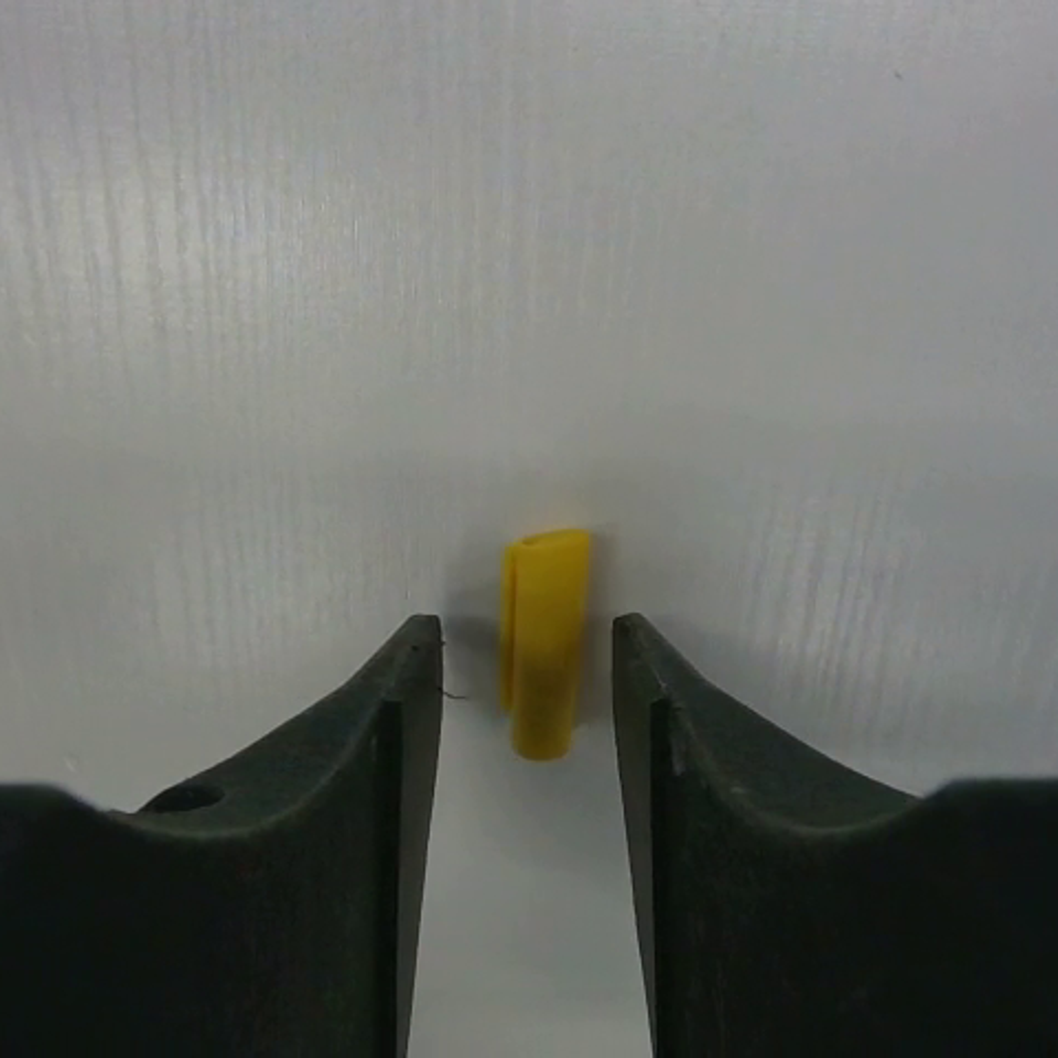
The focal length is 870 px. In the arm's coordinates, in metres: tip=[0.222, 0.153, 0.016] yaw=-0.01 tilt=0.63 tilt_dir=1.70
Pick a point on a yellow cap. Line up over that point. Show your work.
Yellow cap: at (545, 567)
Going straight down, the gripper lands at: (525, 632)
Gap right in the image ≈ 0.003 m
Gap up in the image ≈ 0.012 m
Image right, in the arm's axes = (cos(yaw), sin(yaw)) = (cos(-0.01), sin(-0.01)) = (1.000, -0.010)
Image up, in the arm's axes = (-sin(yaw), cos(yaw)) = (0.010, 1.000)
Move = gap right * image right + gap up * image up = 0.003 * (1.000, -0.010) + 0.012 * (0.010, 1.000) = (0.003, 0.012) m
Target = tip + move = (0.222, 0.153) + (0.003, 0.012) = (0.225, 0.165) m
Length of the move = sqrt(0.003^2 + 0.012^2) = 0.012 m
Lined up before the move (within 0.02 m)? 0.012 < 0.02, so yes
